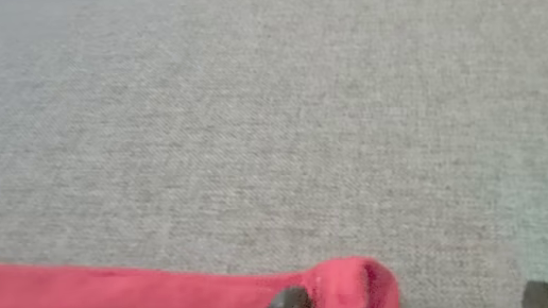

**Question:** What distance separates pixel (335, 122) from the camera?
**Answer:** 14.3 cm

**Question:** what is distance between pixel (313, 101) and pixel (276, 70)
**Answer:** 2.0 cm

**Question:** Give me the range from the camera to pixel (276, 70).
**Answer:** 16.6 cm

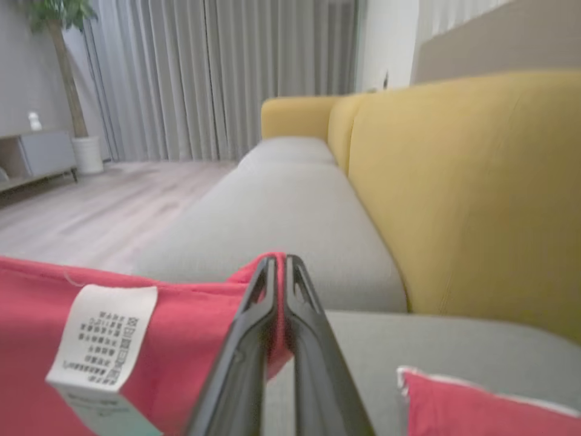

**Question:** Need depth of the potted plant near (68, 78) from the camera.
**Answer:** 278.9 cm

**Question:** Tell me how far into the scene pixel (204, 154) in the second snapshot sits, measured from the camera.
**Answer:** 370.5 cm

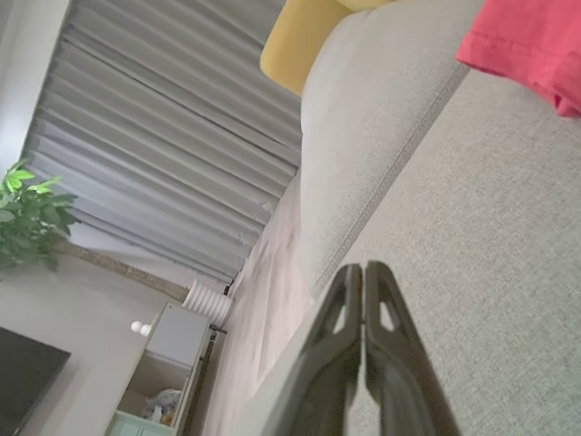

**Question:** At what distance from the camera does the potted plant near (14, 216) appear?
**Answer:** 320.8 cm

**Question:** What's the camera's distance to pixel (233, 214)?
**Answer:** 414.1 cm

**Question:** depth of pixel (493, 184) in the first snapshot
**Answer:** 11.6 cm

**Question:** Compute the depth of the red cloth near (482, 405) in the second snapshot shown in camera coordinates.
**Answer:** 21.6 cm

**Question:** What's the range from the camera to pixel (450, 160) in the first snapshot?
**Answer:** 12.4 cm

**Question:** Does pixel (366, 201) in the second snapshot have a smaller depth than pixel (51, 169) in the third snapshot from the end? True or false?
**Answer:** false

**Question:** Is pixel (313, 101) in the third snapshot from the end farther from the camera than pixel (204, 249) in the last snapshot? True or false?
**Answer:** false

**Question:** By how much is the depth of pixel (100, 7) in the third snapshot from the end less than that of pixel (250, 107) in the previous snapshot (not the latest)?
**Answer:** 328.3 cm

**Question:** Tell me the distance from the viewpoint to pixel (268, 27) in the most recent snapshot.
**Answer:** 350.8 cm

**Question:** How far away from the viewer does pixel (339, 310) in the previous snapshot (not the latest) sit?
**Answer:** 52.2 cm

